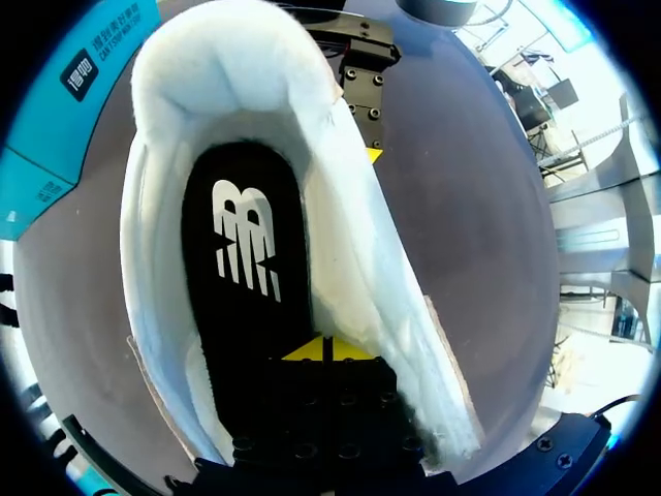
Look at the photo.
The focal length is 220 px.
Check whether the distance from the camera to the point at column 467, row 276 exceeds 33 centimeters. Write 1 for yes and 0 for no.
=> 0
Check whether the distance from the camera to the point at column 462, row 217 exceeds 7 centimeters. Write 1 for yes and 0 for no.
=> 1
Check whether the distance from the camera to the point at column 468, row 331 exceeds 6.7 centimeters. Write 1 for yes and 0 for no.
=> 1
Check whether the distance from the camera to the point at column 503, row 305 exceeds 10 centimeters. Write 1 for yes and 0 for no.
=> 1
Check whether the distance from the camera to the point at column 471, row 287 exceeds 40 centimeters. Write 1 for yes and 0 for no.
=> 0
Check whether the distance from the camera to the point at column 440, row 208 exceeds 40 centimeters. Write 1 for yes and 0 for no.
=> 0
